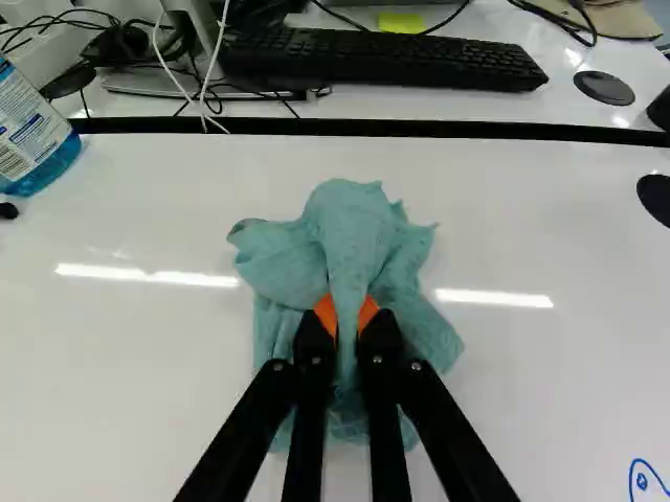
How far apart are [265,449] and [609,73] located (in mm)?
656

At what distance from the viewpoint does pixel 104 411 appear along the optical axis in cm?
17.7

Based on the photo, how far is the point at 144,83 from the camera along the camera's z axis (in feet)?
1.147

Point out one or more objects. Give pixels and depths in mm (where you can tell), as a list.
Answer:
- table (127, 365): 192 mm
- green towel (350, 235)

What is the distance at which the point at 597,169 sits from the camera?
0.287 meters

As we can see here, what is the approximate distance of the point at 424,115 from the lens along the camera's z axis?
1.072 ft

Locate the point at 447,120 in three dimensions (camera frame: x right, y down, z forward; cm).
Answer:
(13.3, -18.1, 32.1)

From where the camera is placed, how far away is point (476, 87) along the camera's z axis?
0.346 metres

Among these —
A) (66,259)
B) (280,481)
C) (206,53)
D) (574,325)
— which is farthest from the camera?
(206,53)

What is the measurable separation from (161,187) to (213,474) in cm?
29.6

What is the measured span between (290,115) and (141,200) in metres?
0.203

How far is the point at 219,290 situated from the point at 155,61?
35.3cm

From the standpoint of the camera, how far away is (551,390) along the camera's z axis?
18.3 cm

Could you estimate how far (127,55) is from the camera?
350 millimetres

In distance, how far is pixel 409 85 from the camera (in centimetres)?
35.6

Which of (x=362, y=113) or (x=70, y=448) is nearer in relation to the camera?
(x=70, y=448)

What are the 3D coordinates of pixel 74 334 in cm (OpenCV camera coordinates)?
(-22.6, 6.1, 20.3)

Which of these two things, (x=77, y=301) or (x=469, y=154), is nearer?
(x=77, y=301)
